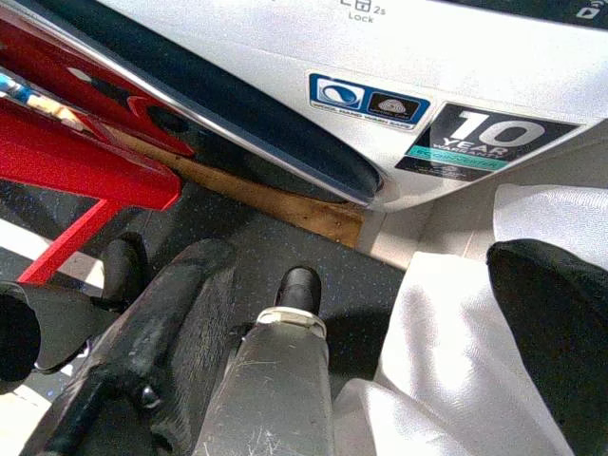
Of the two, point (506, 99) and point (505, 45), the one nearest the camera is point (505, 45).
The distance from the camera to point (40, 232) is 25.9 inches.
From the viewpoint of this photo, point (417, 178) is 9.2 inches away.
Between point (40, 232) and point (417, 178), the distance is 26.7 inches.
